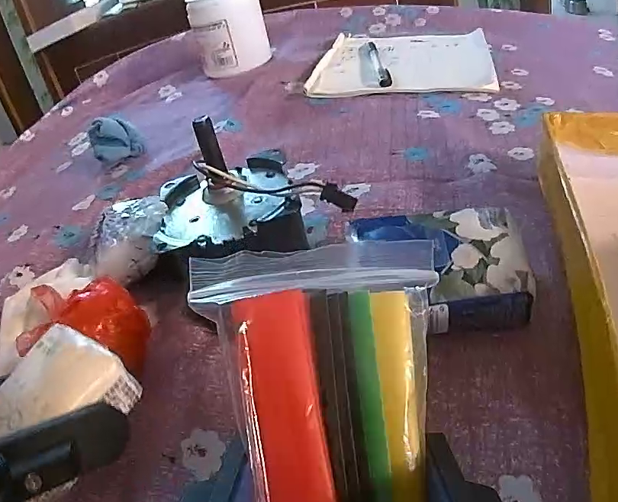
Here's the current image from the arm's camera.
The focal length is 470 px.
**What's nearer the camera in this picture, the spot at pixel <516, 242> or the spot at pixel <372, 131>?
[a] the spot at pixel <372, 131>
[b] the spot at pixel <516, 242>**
[b] the spot at pixel <516, 242>

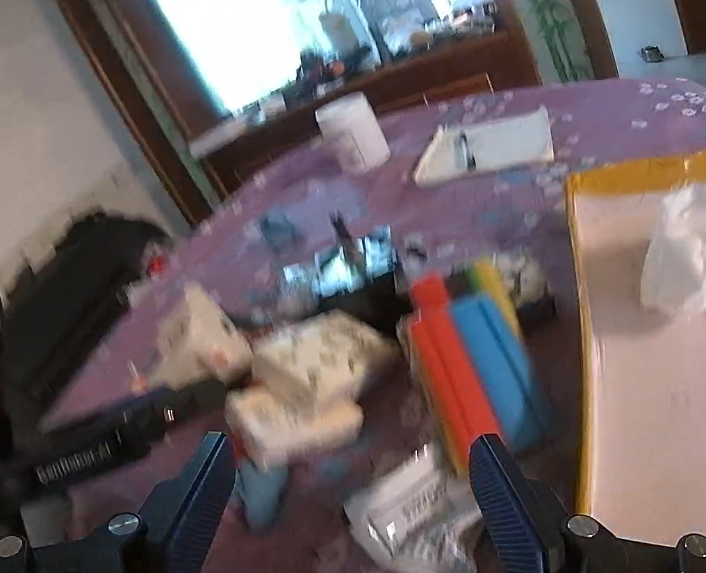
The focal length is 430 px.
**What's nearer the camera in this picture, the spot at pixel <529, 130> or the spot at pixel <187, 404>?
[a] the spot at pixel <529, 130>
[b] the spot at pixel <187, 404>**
[b] the spot at pixel <187, 404>

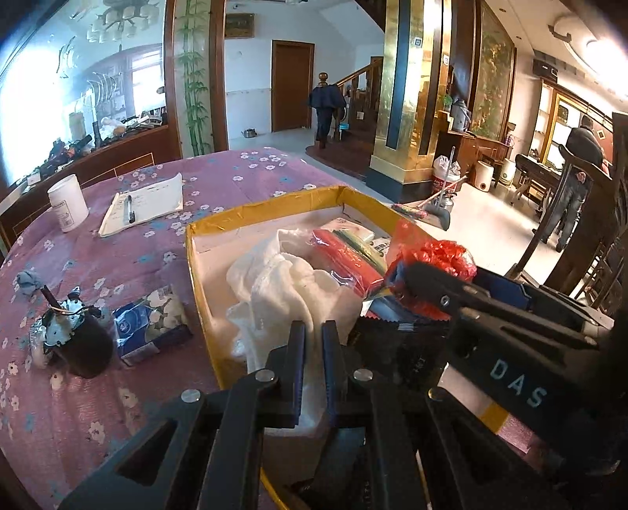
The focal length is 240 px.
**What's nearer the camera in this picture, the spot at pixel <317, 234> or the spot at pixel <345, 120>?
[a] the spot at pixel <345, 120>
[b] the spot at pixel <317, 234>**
[b] the spot at pixel <317, 234>

